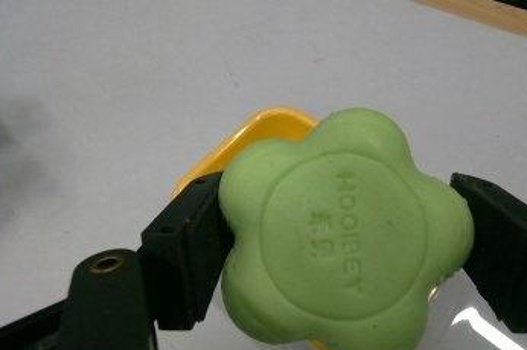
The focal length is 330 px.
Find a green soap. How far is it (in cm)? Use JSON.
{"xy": [352, 227], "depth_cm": 6.8}
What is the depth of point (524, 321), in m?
0.070
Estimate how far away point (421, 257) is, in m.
0.068
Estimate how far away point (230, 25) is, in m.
0.307
